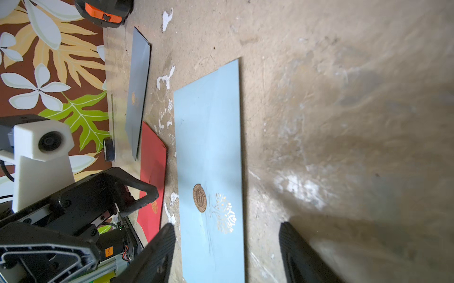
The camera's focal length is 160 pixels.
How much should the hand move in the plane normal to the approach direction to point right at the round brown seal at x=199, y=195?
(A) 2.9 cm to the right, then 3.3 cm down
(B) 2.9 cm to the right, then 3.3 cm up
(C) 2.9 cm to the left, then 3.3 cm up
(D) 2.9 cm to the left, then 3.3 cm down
(D)

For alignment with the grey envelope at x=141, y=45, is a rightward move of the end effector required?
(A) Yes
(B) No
(B)

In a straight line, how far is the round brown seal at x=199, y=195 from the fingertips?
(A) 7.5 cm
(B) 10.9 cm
(A)

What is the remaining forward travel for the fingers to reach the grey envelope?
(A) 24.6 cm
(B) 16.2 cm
(A)

